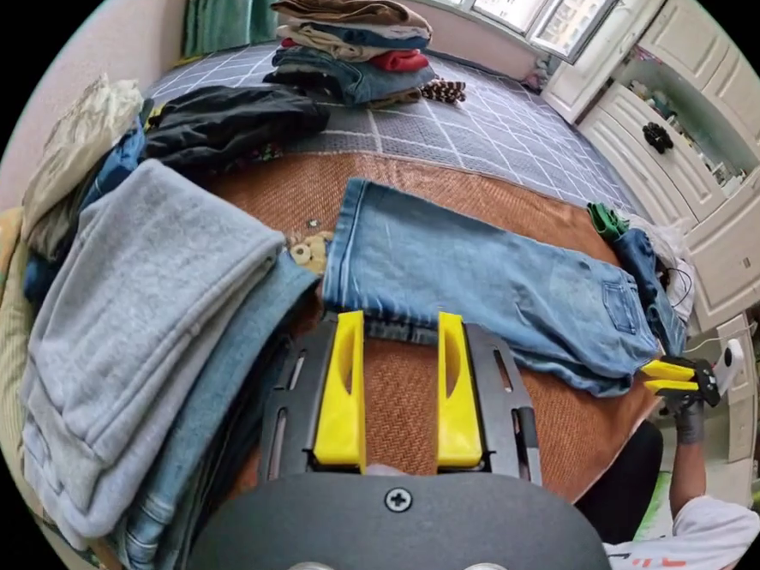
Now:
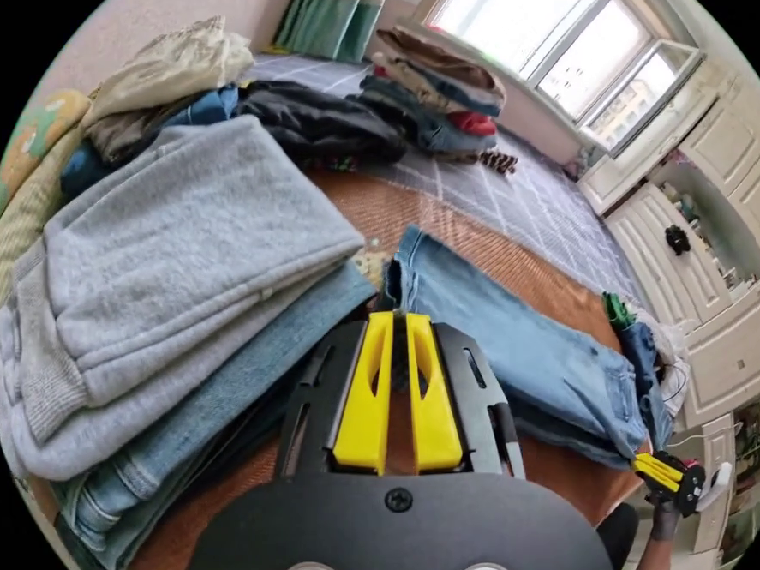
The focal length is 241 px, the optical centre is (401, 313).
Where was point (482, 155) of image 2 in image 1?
[424, 90]
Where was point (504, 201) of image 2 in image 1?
[458, 132]
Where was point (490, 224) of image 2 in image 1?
[443, 161]
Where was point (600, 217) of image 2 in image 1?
[572, 125]
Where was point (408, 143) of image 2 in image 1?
[334, 104]
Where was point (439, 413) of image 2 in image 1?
moved
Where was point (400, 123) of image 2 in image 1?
[323, 86]
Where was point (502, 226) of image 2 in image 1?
[458, 160]
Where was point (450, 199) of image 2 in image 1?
[391, 148]
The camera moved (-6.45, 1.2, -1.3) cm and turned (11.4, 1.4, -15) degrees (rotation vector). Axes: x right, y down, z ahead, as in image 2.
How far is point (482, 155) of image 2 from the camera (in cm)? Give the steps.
Match in image 1: (424, 90)
Lens distortion: too large to triangulate
Depth by eye: about 75.9 cm
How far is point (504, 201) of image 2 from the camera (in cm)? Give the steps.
Match in image 1: (458, 132)
Lens distortion: too large to triangulate
Depth by eye: about 67.7 cm
